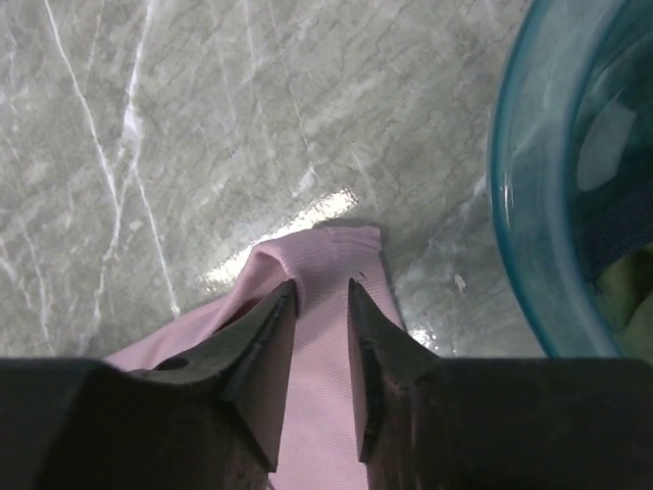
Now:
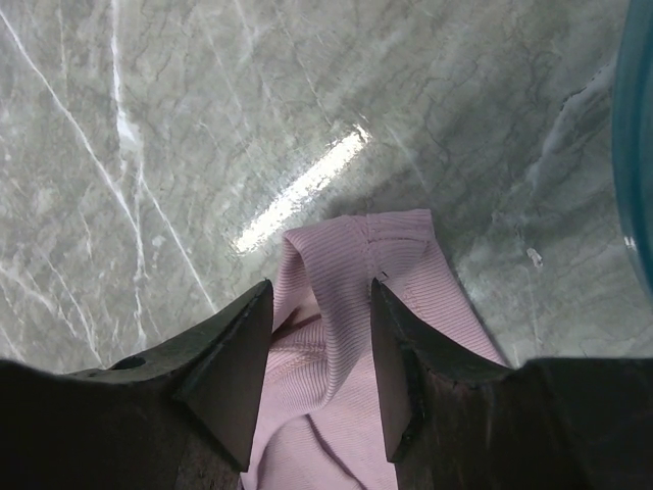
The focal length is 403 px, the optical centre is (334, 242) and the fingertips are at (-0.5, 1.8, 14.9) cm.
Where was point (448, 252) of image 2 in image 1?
[388, 269]
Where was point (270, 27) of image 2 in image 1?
[272, 59]
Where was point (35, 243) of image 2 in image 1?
[16, 211]
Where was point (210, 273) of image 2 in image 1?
[177, 261]
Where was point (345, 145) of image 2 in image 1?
[316, 164]
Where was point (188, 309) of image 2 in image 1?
[147, 294]
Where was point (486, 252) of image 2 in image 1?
[420, 274]
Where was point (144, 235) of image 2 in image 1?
[123, 217]
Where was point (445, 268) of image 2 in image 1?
[383, 283]
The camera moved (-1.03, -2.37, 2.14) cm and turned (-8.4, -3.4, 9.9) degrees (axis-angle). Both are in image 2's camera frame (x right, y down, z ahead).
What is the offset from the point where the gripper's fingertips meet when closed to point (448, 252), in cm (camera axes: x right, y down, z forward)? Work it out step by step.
In image 1: (388, 269)
Lens distortion: small
Without the rotation = (388, 269) rotated by (8.4, 3.4, -9.9) degrees = (411, 198)
Parallax in y = 198 - 252 = -54 px
Pixels from centre = 198 - 242 = -44 px
Depth = (focal length * move down - pixels from centre * move ahead) / parallax = (403 * (-2.37) - (-44) * 2.14) / (-54) = (-955.11 - (-94.16)) / (-54) = -860.95 / (-54) = 15.9 cm
Right of the camera = (x - centre x) * depth / focal length = (448 - 334) * 15.9 / 403 = 4.5 cm
Down from the camera = (y - centre y) * depth / focal length = (252 - 242) * 15.9 / 403 = 0.4 cm
From the fingertips = (right, down, depth) - fingertips = (4.5, 0.4, 15.9) - (-0.5, 1.8, 14.9) = (5.0, -1.4, 1.0) cm
Between the fingers? no
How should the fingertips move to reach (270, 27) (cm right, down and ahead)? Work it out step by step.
In image 1: (272, 59)
Lens distortion: small
Without the rotation = (272, 59) rotated by (8.4, 3.4, -9.9) degrees = (254, -2)
Parallax in y = -2 - 27 = -29 px
Pixels from centre = -2 - 242 = -244 px
Depth = (focal length * move down - pixels from centre * move ahead) / parallax = (403 * (-2.37) - (-244) * 2.14) / (-29) = (-955.11 - (-522.16)) / (-29) = -432.95 / (-29) = 14.9 cm
Right of the camera: about -2.4 cm
Down from the camera: about -8.1 cm
From the fingertips = (right, down, depth) - fingertips = (-2.4, -8.1, 14.9) - (-0.5, 1.8, 14.9) = (-1.9, -9.9, 0.0) cm
Between the fingers? no
